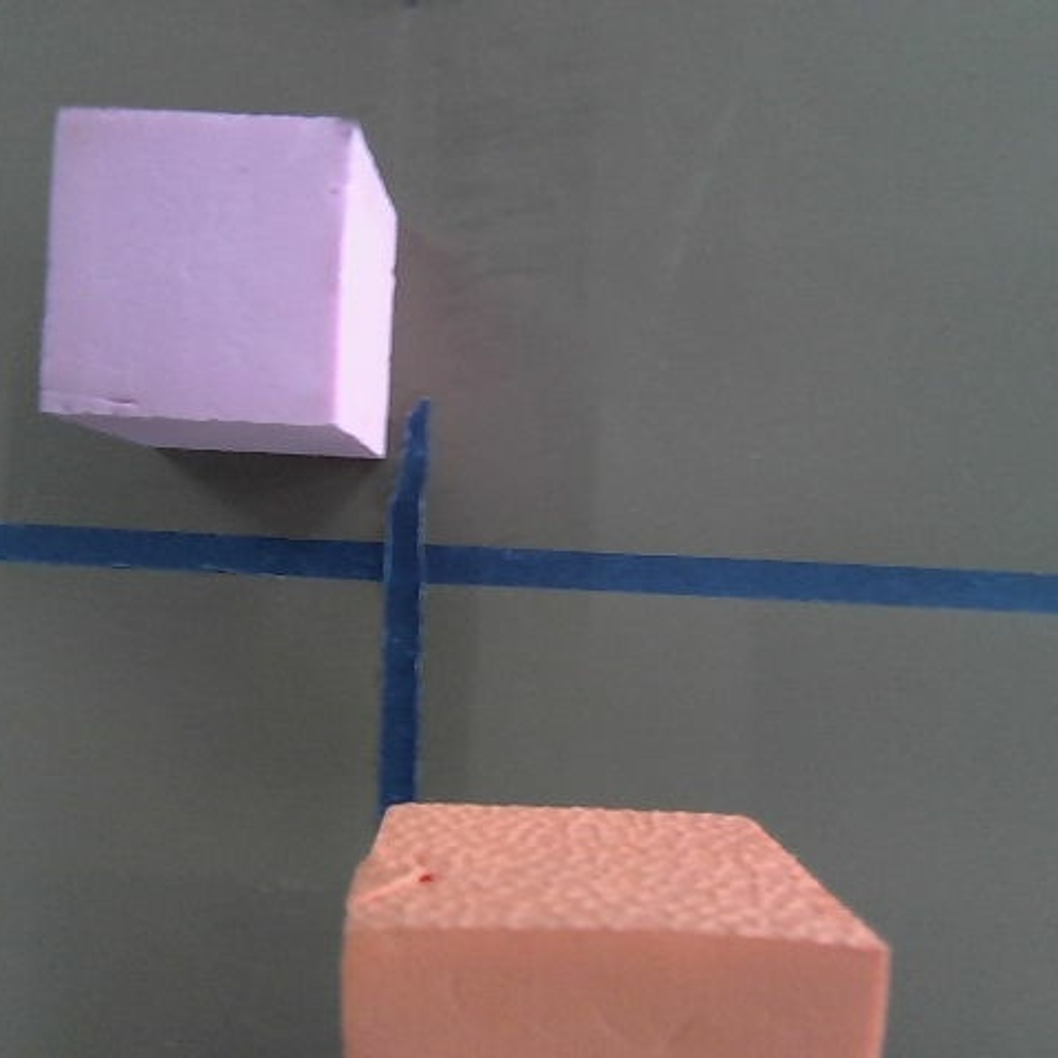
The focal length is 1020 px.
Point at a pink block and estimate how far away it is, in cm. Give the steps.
Location: (508, 931)
Edges: (347, 931), (871, 931)
Size in pixels = 871 - 347 = 524 px
Actual size ≈ 5.3 cm
Depth = focal length · actual size / size in pixels = 1020 · 5.3 / 524 = 10.3 cm
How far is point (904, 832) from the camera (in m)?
0.241
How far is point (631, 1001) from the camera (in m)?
0.100
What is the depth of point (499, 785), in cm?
24.3
